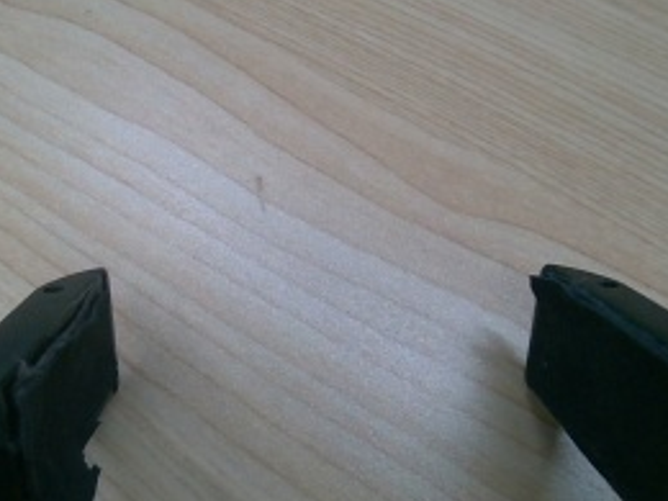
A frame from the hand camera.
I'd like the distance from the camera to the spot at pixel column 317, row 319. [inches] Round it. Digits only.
4
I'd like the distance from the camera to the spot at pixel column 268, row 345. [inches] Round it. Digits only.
4
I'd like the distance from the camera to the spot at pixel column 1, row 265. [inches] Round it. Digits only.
4
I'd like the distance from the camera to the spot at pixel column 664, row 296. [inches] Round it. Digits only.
5
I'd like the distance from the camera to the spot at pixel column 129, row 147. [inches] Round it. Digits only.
5
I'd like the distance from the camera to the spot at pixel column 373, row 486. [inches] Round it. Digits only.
4
